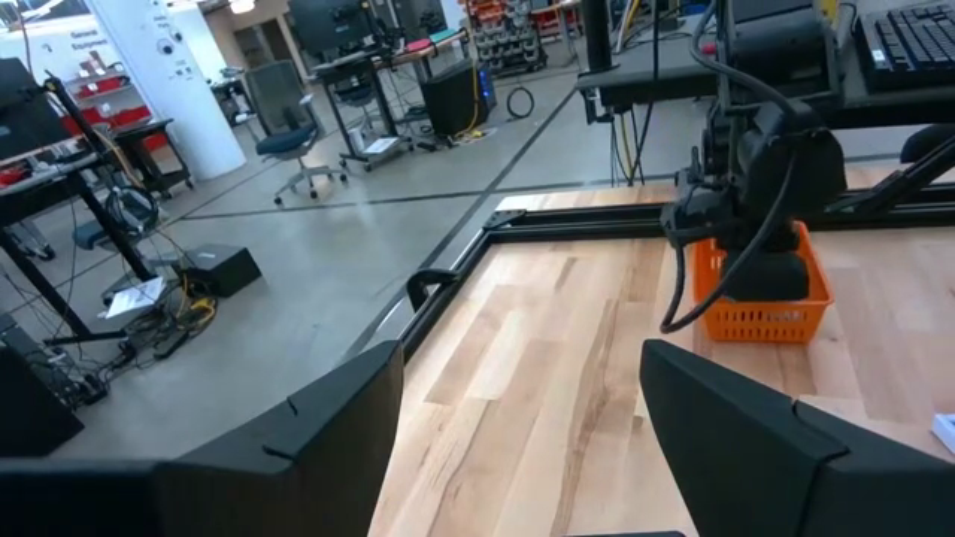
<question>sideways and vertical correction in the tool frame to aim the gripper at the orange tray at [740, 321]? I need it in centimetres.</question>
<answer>23.6 to the right, then 14.4 down</answer>
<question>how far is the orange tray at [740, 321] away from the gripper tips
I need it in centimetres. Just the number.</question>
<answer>42.3</answer>
